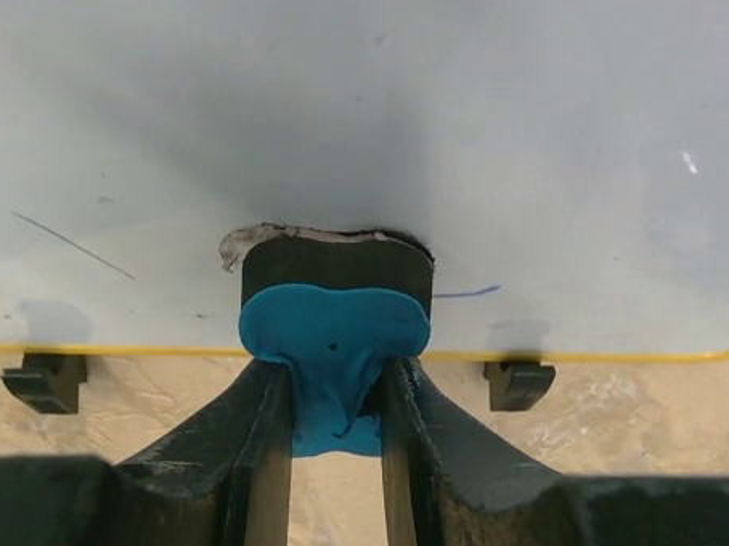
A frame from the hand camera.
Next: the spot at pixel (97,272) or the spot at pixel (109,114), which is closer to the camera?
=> the spot at pixel (109,114)
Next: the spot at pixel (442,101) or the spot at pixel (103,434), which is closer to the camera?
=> the spot at pixel (442,101)
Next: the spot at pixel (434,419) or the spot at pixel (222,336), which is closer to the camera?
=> the spot at pixel (434,419)
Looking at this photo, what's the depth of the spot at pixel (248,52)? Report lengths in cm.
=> approx. 8.6 cm
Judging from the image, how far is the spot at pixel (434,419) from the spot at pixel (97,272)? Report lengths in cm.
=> approx. 8.9 cm
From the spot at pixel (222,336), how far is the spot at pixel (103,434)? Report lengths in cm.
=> approx. 8.3 cm
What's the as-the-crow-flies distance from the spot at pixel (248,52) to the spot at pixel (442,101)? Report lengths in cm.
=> approx. 2.9 cm
